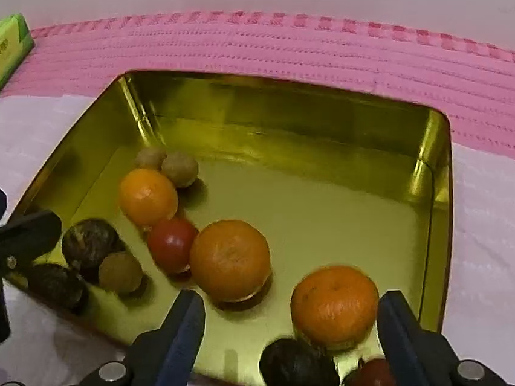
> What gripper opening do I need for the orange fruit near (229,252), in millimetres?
That'd be about 41 mm.
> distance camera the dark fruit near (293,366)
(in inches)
Somewhere near 5.5 in.
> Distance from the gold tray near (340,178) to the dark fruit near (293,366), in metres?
Best guess: 0.136 m.
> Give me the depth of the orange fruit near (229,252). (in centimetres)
Around 17.9 cm.
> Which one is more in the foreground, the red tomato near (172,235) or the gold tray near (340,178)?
It looks like the red tomato is nearer.
